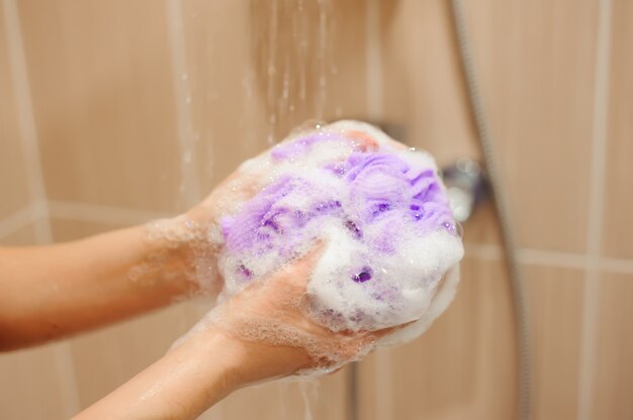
### Tell me the width of the bath loofah at pixel <352, 226> in the real world. (in centimeters) Roughly is fine. Format: JSON
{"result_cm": 14}

### Distance of the bath loofah at pixel <352, 226> from the lens (centimeters)? Roughly is fine. Format: JSON
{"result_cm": 70}

